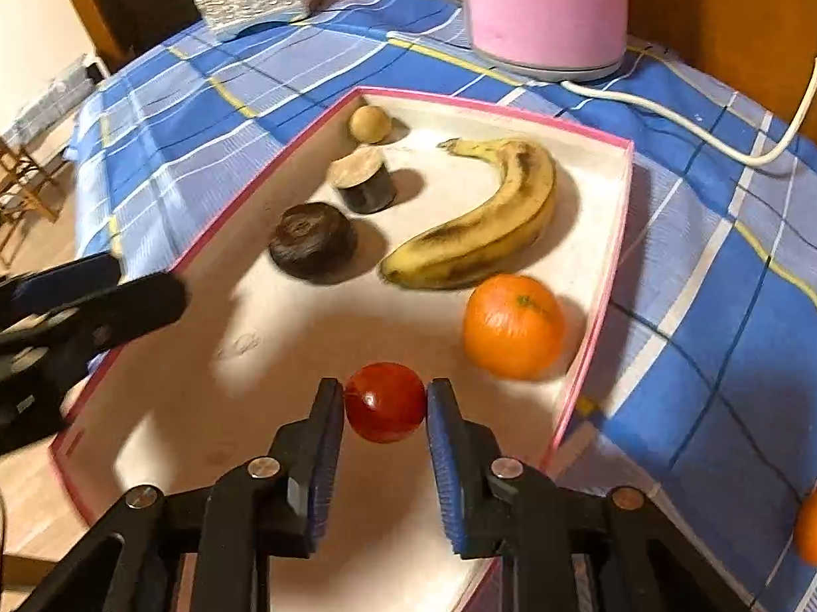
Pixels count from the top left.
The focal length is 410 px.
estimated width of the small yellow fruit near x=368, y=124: 2.7 cm
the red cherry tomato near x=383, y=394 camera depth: 11.9 cm
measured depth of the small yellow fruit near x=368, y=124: 24.8 cm
